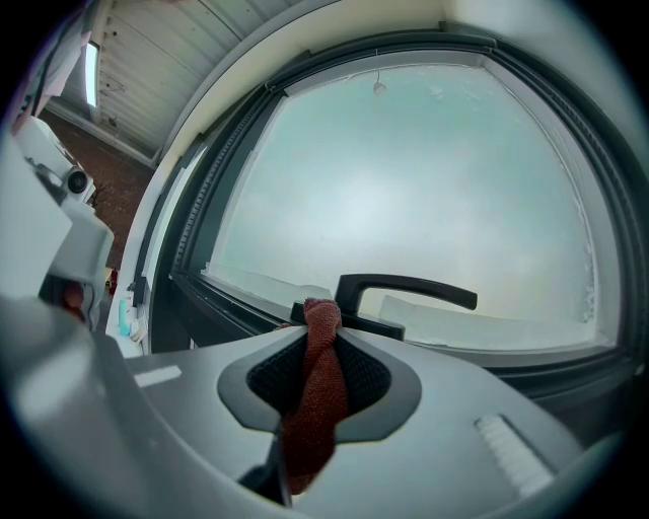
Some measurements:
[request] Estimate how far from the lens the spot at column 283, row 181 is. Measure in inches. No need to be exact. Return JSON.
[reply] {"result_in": 12}
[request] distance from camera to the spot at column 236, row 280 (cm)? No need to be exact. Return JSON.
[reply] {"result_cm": 28}
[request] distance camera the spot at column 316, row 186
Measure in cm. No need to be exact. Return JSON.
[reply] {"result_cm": 25}
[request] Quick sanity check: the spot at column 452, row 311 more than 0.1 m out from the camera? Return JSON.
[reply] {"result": true}
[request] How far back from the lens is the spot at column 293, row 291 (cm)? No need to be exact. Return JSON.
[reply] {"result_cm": 21}
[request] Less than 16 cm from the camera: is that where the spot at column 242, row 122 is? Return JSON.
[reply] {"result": false}
